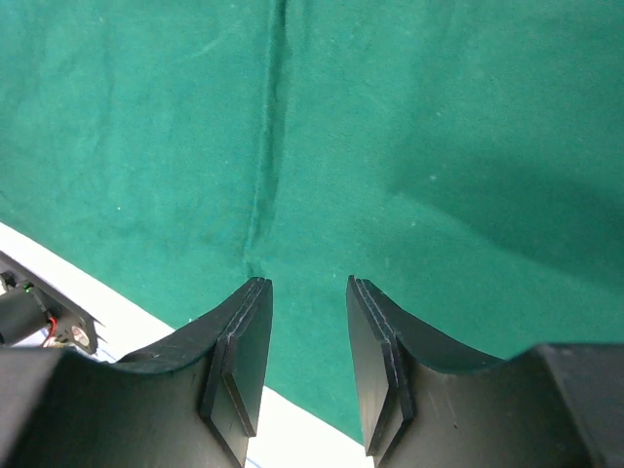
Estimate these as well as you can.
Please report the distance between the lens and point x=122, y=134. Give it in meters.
Around 0.280 m.
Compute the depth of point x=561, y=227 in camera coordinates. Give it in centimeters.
Maybe 15.8 cm.
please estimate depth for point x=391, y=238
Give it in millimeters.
Roughly 201 mm from the viewpoint.
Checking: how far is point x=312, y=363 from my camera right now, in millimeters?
The depth is 276 mm.
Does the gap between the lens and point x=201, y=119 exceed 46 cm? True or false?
false
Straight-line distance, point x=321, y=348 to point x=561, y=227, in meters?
Best guess: 0.166 m.
